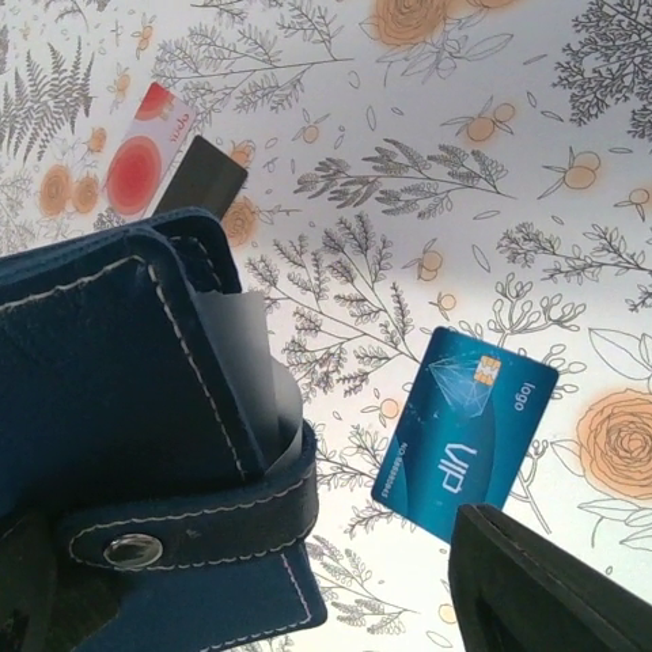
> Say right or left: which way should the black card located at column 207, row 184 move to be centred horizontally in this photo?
right
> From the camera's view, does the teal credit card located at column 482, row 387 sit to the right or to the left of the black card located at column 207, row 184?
right
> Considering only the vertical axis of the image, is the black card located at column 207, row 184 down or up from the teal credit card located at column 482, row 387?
up
